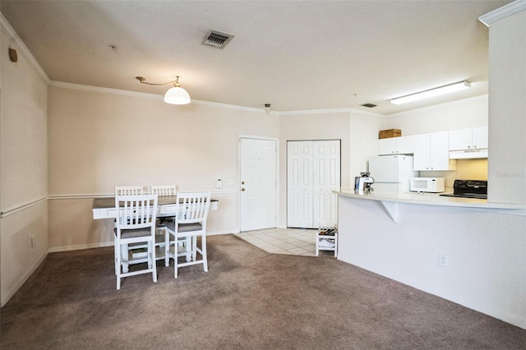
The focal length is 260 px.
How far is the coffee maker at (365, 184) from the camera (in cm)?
381.1
